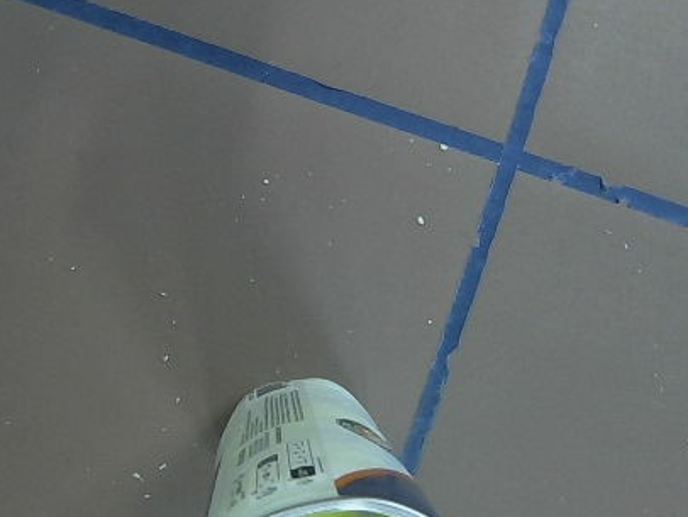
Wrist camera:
Which one is closer to the lens, the surface at column 382, row 207 or the tube near column 292, row 444, in this image?
Answer:
tube near column 292, row 444
The surface at column 592, row 426 is how far from the camera (millimeters)? Just the number.
Answer:
400
Taking depth into account, what's the distance between the surface at column 248, row 117 and the tube near column 292, row 444 (millimeters)? Just the number.
Answer:
187
What is the depth value of the surface at column 248, row 117 (millimeters)? Just the number.
Answer:
383
At what distance from the camera does the surface at column 212, row 263 appear (millimeters)? Just the number.
Answer:
381
What's the depth of the surface at column 571, row 139 in this frame (millimeters)? Just the number.
Answer:
398
